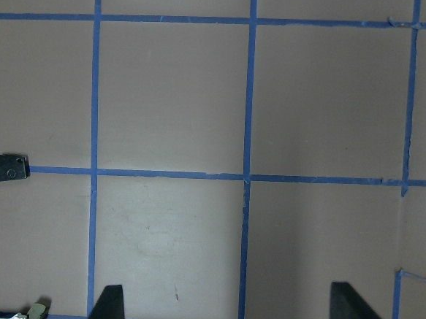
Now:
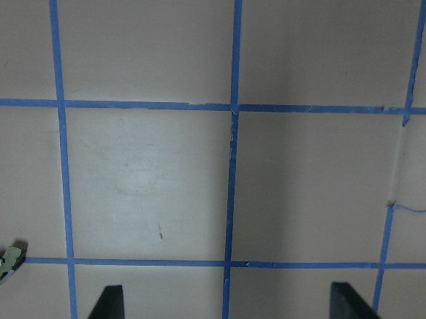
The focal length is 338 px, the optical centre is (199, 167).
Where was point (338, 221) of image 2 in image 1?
hidden
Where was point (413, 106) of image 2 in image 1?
[409, 178]
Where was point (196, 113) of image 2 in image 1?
[213, 182]
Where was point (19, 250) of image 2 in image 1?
[43, 306]
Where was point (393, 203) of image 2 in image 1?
[399, 269]
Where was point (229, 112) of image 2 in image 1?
[242, 181]
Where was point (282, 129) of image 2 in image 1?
[290, 197]
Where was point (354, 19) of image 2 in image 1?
[349, 103]
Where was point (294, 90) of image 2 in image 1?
[300, 163]
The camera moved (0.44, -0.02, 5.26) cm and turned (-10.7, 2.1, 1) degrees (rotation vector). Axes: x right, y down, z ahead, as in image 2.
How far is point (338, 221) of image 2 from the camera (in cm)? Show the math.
Match in image 1: hidden, so can't triangulate
Depth ≈ 51.1 cm
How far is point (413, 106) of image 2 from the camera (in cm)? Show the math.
Match in image 1: (409, 178)
Lens distortion: small
Corrected for the turn = (409, 178) rotated by (10.7, -2.1, -1) degrees = (394, 111)
Disparity in x = 394 − 413 = -19 px
Pixels from centre = 394 − 199 = 195 px
Depth = (focal length × move right − pixels from centre × move ahead) ÷ disparity = (338 × 0.44 − 195 × 5.26) ÷ (-19) = (148.72 − 1025.7) ÷ (-19) = -876.98 ÷ (-19) = 46.2 cm
